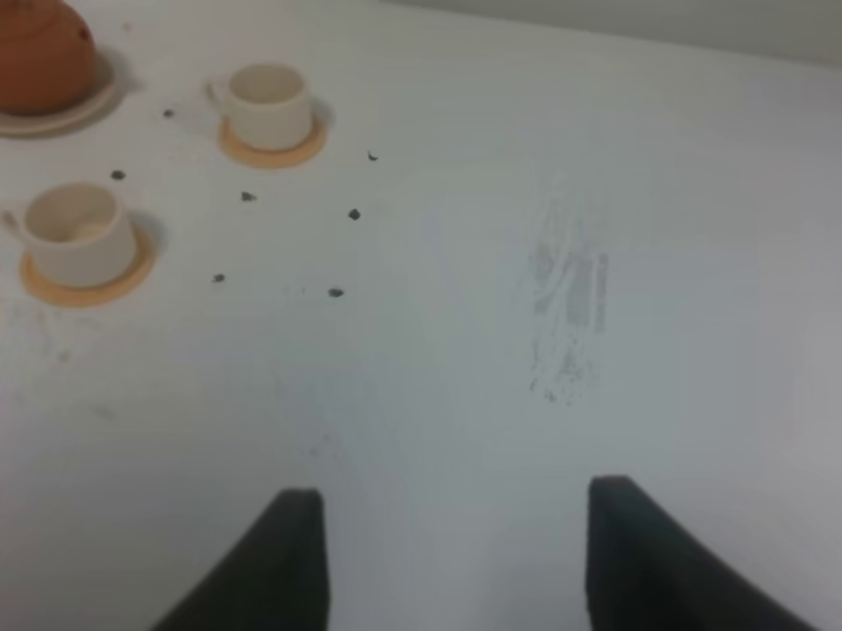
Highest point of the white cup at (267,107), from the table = 4.3 cm
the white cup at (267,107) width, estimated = 5.7 cm
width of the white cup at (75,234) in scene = 5.4 cm
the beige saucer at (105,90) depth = 55.8 cm
